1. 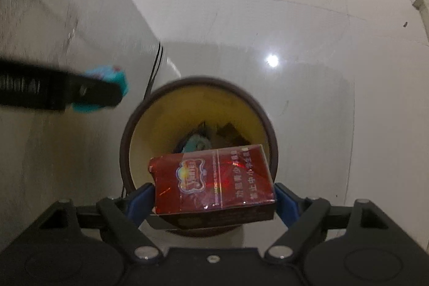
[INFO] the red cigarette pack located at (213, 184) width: 4.7 cm.
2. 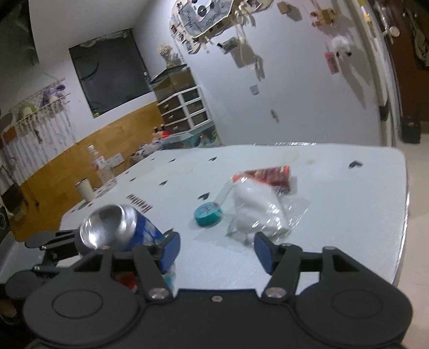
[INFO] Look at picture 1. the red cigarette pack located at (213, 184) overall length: 6.9 cm.
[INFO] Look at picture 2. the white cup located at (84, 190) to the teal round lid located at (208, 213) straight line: 77.4 cm.
